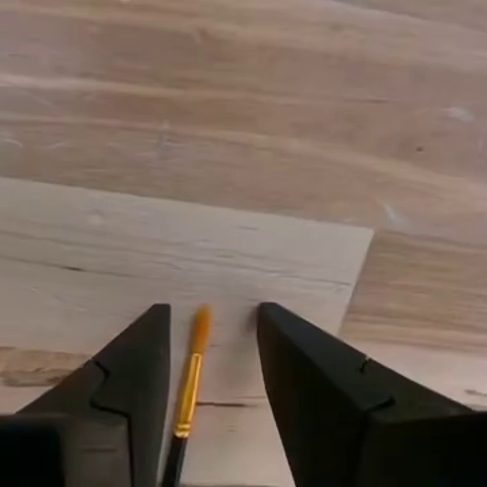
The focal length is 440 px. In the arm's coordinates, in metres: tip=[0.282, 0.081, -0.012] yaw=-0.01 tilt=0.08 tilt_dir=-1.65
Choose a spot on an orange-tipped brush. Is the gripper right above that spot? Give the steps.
Orange-tipped brush: at (192, 368)
Spot straight below the gripper: (222, 314)
Error right in the picture ~ -0.008 m
Error up in the picture ~ -0.016 m
Picture right, in the arm's axes = (cos(yaw), sin(yaw)) = (cos(-0.01), sin(-0.01)) = (1.000, -0.010)
Picture up, in the arm's axes = (-sin(yaw), cos(yaw)) = (0.010, 1.000)
Move = error right * picture right + error up * picture up = -0.008 * (1.000, -0.010) + (-0.016) * (0.010, 1.000) = (-0.008, -0.016) m
Target = tip + move = (0.282, 0.081) + (-0.008, -0.016) = (0.274, 0.065) m
Distance to move = sqrt((-0.008)**2 + (-0.016)**2) = 0.018 m
Lined up (within 0.02 m)? 0.018 < 0.02, so yes
